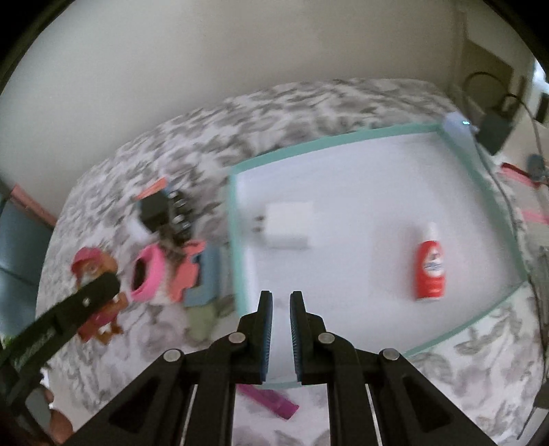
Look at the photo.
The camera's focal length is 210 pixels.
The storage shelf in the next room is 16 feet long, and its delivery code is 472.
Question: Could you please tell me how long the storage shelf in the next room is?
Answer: 16 feet

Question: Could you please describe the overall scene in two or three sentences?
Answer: A shallow white tray with a teal rim rests on a patterned cloth, holding a small white block-shaped object and a small red bottle with a white cap. A pile of small colourful items lies to the left of the tray. Black gripper fingers reach in from the left and bottom edges.

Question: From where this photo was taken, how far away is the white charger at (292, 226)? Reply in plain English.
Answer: 0.187 meters.

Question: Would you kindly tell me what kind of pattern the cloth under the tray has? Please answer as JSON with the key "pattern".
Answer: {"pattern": "floral"}

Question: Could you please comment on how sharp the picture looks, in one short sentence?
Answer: The picture looks somewhat soft and slightly blurry.

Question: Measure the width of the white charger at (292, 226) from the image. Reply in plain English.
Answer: I'd say 0.046 meters.

